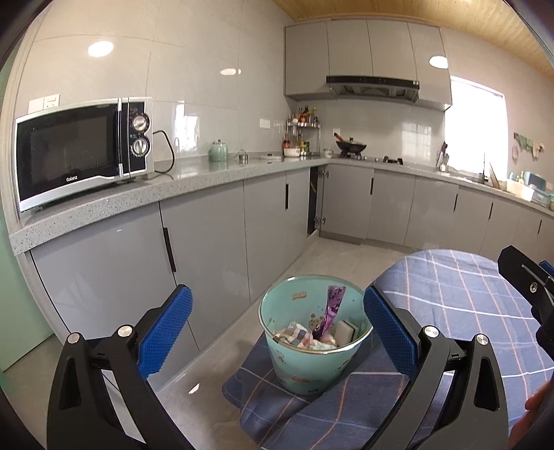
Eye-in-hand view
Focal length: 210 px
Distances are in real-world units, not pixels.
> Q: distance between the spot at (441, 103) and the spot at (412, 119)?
Straight line: 0.46 m.
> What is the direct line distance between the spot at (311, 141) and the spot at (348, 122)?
About 0.51 m apart.
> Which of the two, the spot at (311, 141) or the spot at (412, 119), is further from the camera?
That's the spot at (311, 141).
